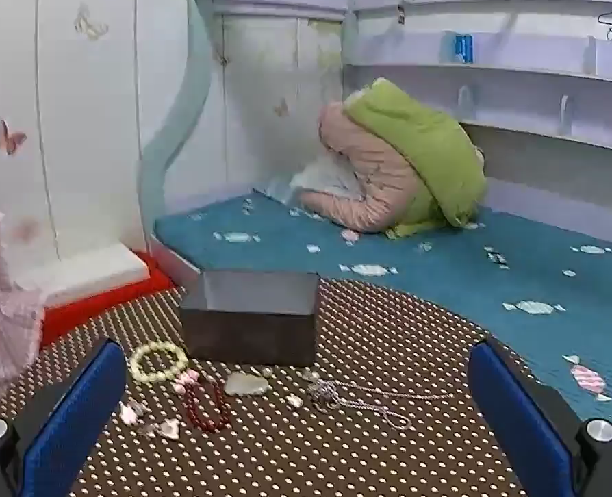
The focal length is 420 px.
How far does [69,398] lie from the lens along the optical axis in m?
0.078

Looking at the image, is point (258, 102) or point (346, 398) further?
point (258, 102)

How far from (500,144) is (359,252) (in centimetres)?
81.9

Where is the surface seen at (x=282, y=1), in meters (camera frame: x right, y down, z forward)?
(-0.103, -1.119, 1.689)

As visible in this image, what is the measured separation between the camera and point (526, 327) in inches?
36.67

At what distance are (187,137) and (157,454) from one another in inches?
60.12

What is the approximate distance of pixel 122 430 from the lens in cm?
34.3

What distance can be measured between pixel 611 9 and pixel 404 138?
0.999 metres

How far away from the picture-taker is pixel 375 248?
141.3 centimetres

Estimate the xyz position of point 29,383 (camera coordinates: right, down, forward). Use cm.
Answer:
(-30.9, 15.7, 38.4)

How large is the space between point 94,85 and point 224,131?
24.04 inches

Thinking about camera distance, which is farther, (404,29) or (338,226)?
(404,29)

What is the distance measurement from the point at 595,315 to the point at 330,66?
5.613 ft

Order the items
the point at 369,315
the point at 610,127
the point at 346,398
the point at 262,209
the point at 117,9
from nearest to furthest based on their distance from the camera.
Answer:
the point at 346,398 < the point at 369,315 < the point at 610,127 < the point at 117,9 < the point at 262,209

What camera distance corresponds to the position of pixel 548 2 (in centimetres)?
126.5

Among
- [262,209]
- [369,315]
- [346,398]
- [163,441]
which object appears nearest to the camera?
[163,441]

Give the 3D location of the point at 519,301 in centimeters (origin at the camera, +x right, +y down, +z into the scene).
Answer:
(58.1, 15.0, 104.1)

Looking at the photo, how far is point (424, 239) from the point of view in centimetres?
147.0

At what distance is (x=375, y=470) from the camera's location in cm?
30.8

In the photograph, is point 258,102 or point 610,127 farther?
point 258,102

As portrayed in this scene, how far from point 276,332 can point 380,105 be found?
1288 mm

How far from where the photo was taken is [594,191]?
4.430 feet

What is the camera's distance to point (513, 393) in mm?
82
